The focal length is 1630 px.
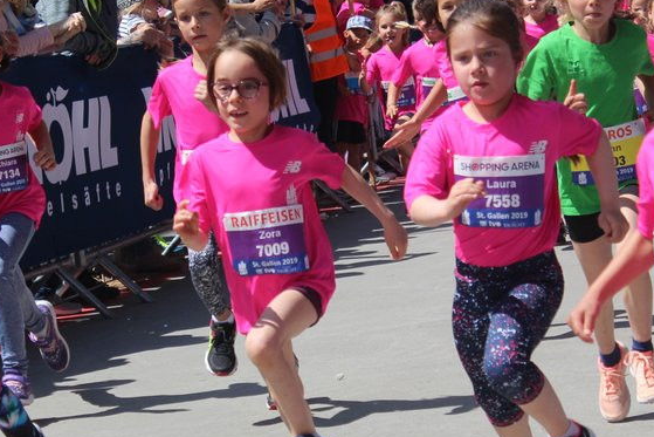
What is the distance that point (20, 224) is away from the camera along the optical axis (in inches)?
295

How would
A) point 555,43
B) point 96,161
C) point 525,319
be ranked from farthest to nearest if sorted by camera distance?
1. point 96,161
2. point 555,43
3. point 525,319

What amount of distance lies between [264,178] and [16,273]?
2.05m

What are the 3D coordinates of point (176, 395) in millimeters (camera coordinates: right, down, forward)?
(-726, 850, 7823)

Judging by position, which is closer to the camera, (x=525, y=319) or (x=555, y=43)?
(x=525, y=319)

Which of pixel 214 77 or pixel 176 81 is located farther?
pixel 176 81

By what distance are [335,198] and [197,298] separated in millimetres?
3723

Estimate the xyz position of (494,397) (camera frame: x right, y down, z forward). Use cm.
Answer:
(53, 57, 513)

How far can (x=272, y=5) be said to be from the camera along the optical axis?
1128 cm

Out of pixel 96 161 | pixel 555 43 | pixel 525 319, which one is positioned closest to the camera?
pixel 525 319

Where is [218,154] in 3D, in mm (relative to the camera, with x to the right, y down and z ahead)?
(-393, -232, 5911)

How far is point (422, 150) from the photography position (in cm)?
529

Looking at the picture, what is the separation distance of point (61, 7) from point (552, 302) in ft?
17.8

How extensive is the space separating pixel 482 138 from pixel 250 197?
0.93 m

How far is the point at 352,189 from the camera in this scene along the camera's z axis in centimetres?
575

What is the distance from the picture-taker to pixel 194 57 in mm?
7451

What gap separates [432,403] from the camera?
7103 mm

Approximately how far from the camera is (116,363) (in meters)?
8.67

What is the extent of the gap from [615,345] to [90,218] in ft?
14.3

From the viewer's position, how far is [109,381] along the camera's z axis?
826cm

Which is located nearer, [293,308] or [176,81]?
[293,308]

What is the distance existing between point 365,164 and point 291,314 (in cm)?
916

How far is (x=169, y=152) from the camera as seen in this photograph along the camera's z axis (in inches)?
436
